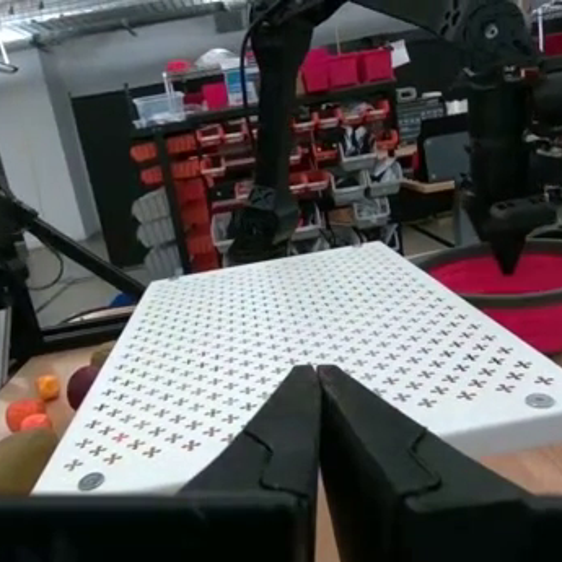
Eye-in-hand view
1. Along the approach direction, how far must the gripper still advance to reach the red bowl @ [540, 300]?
33.6 centimetres
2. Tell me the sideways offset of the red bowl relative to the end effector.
right 23.2 centimetres
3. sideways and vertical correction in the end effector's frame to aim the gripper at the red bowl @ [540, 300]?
right 23.2 centimetres, down 10.7 centimetres
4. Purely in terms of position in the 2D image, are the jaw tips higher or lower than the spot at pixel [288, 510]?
higher
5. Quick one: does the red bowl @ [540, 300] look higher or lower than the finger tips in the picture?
higher
